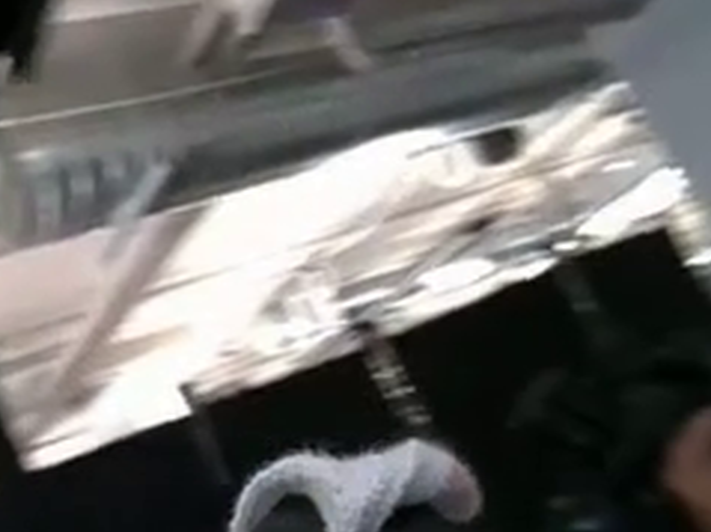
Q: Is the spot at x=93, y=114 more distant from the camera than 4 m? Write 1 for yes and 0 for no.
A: 0
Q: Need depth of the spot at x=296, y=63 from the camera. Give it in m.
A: 3.28
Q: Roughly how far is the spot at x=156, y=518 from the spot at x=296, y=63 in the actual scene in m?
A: 1.98
